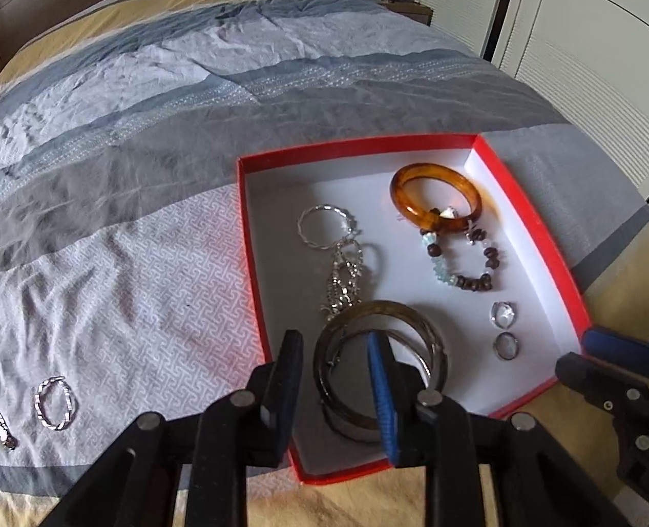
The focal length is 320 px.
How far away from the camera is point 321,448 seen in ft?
0.498

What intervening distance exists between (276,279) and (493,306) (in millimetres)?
152

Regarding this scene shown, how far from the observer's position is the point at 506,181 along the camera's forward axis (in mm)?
217

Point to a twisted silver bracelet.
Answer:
(56, 403)

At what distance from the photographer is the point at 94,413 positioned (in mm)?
148

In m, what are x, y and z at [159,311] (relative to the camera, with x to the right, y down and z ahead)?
(-0.111, 0.033, 0.189)

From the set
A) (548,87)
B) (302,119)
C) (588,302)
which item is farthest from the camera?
(548,87)

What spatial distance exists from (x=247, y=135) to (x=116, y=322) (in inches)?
8.19

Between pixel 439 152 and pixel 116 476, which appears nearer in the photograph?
pixel 116 476

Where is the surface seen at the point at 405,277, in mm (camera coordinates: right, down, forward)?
(55, 10, 208)

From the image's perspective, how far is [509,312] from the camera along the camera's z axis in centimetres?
19.6

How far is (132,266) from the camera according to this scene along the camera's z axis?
8.09 inches

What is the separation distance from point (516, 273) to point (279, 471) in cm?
21.6

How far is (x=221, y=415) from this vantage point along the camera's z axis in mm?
71

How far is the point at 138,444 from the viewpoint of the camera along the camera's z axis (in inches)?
2.26

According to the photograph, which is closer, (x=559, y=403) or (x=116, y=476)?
(x=116, y=476)

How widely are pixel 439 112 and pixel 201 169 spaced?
263mm

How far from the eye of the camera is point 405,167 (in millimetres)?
240
